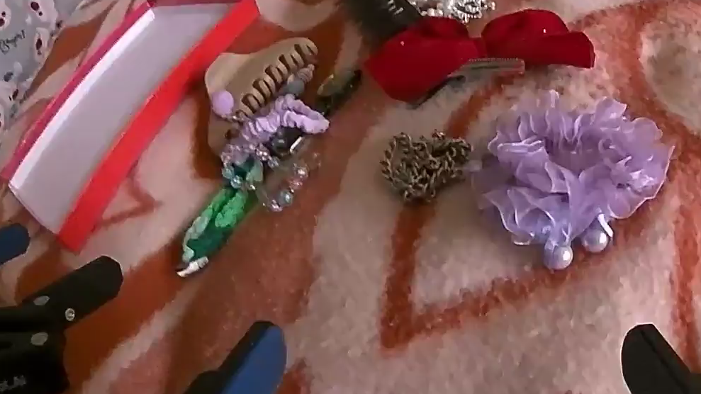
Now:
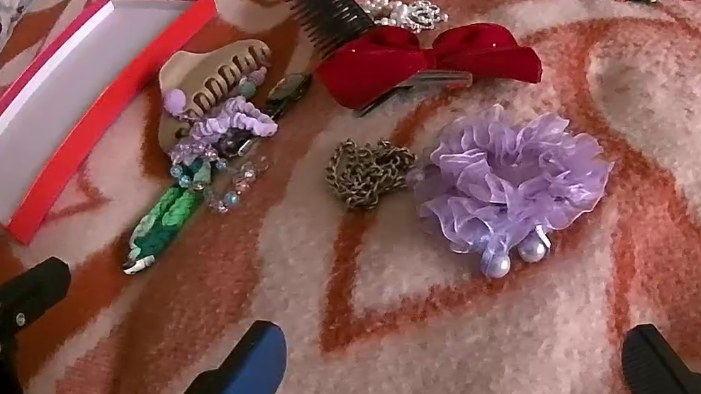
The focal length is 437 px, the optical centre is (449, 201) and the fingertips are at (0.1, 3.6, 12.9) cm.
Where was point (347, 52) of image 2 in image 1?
[395, 44]
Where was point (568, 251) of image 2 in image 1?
[630, 239]
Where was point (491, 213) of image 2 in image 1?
[552, 203]
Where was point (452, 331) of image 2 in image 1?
[514, 326]
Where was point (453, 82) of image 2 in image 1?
[505, 70]
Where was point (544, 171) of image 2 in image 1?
[604, 158]
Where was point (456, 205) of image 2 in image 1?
[516, 195]
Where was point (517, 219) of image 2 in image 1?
[579, 208]
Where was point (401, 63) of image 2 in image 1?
[451, 53]
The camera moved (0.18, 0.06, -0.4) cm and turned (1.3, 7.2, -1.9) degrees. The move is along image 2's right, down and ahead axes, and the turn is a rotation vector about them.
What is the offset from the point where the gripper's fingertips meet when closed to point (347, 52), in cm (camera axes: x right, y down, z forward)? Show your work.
Match in image 1: (395, 44)
Lens distortion: small
With the camera's turn undone = (395, 44) rotated by (-1.3, -7.2, 1.9) degrees = (344, 49)
Parallax in x = 344 - 347 = -3 px, too small to triangulate
Depth ≈ 23.5 cm
Right of the camera ≈ -5.9 cm
Down from the camera ≈ -8.6 cm
Offset = (right, down, depth) - fingertips = (-5.9, -8.6, 23.5) - (0.1, 3.6, 12.9) = (-6.0, -12.2, 10.6) cm
If I closed now, would that point be between the fingertips? no
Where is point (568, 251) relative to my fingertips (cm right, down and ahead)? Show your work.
Match in image 1: (630, 239)
Lens distortion: small
With the camera's turn undone = (630, 239) rotated by (-1.3, -7.2, 1.9) degrees = (567, 252)
Parallax in x = 567 - 568 = -1 px, too small to triangulate
Depth ≈ 17.8 cm
Right of the camera ≈ 5.0 cm
Down from the camera ≈ 2.1 cm
Offset = (right, down, depth) - fingertips = (5.0, 2.1, 17.8) - (0.1, 3.6, 12.9) = (4.9, -1.5, 4.9) cm
If I closed now, would that point be between the fingertips? no
